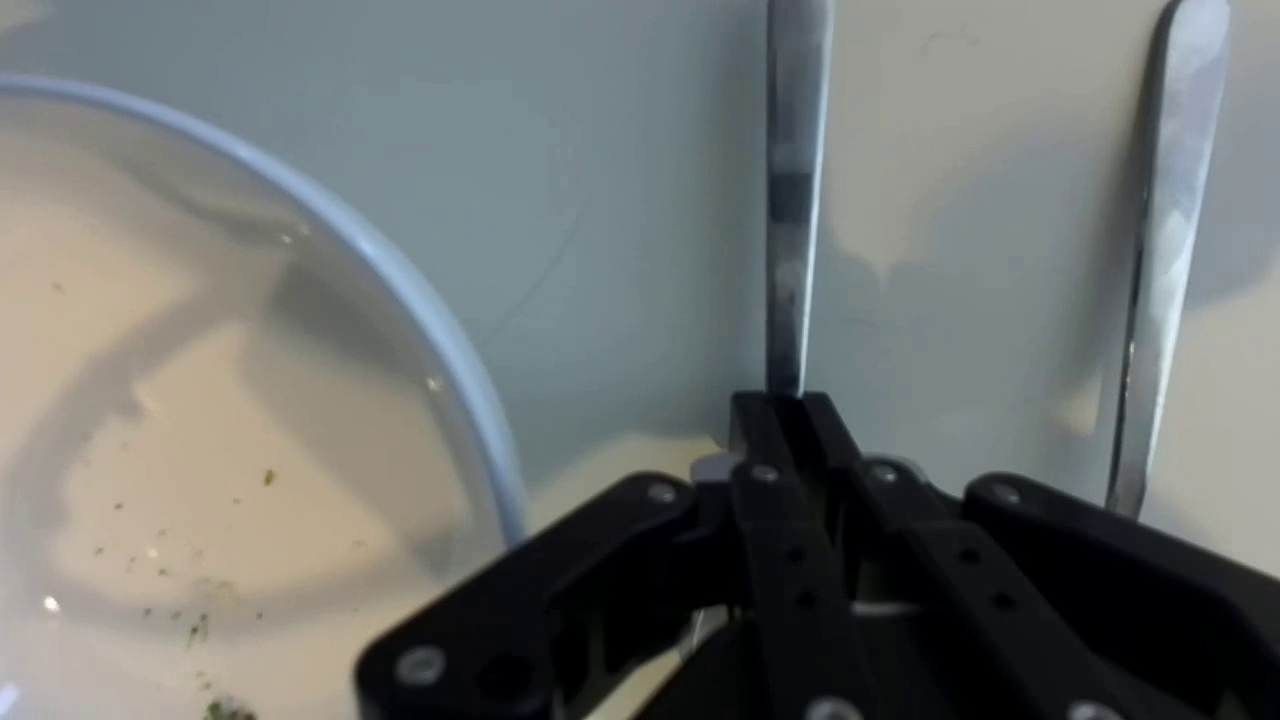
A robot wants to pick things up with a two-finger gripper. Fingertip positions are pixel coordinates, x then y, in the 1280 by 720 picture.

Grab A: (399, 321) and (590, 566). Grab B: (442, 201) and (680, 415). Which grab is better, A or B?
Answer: A

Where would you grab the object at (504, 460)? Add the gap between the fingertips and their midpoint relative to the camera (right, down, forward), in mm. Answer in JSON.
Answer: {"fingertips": [[411, 320], [593, 557]], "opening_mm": 71, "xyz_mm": [-33, 19, 173]}

